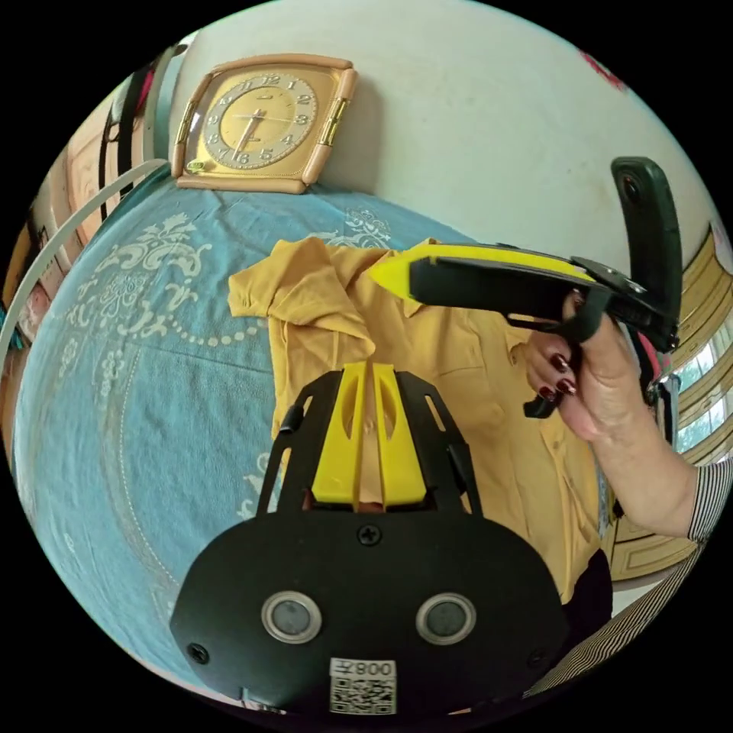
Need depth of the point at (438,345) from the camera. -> Somewhere near 29.3 cm.
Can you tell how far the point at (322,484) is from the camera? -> Roughly 6.3 cm from the viewpoint.
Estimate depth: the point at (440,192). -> Approximately 45.9 cm.
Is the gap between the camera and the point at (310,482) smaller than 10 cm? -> Yes.
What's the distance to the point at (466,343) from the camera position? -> Roughly 31.7 cm from the viewpoint.
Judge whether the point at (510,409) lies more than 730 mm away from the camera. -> No.
